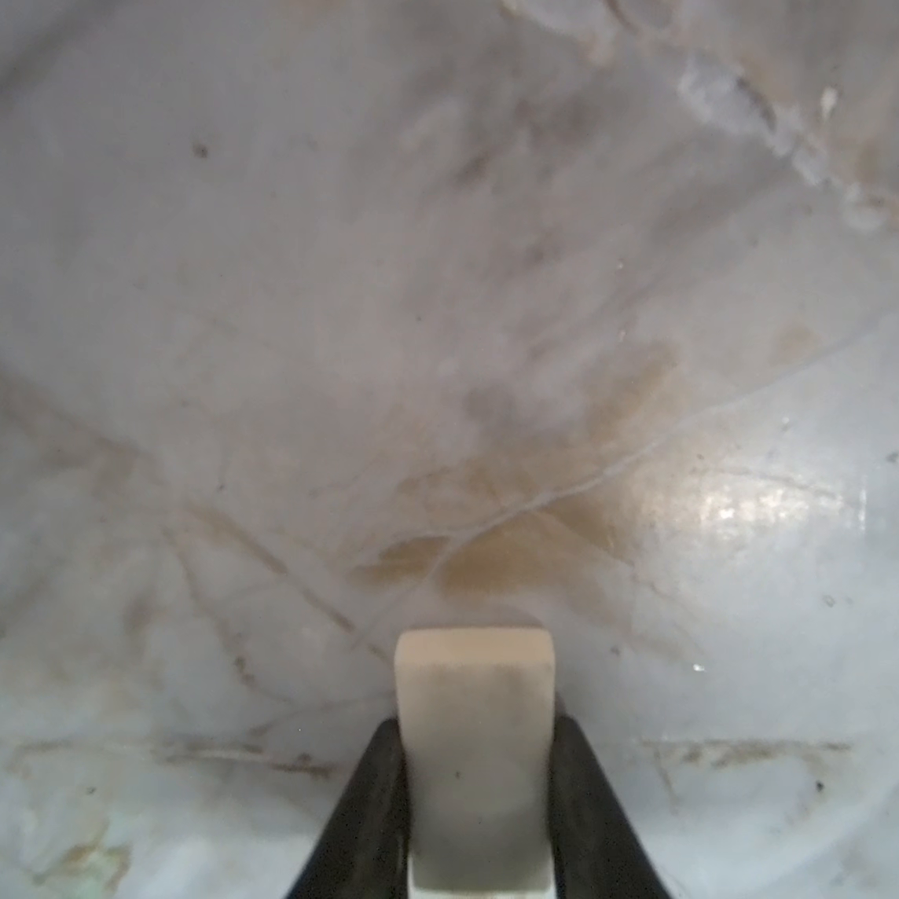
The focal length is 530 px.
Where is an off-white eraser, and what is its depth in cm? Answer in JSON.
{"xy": [471, 674], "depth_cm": 8.3}
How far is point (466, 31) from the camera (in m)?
0.063
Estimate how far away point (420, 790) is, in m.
0.083
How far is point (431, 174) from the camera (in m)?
0.068
